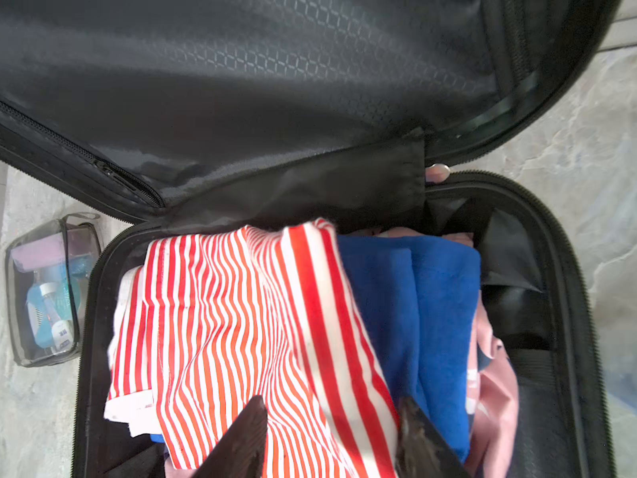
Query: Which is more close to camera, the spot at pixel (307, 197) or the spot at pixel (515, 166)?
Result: The spot at pixel (307, 197).
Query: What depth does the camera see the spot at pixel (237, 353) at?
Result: 194 mm.
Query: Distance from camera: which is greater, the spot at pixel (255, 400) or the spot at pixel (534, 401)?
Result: The spot at pixel (534, 401).
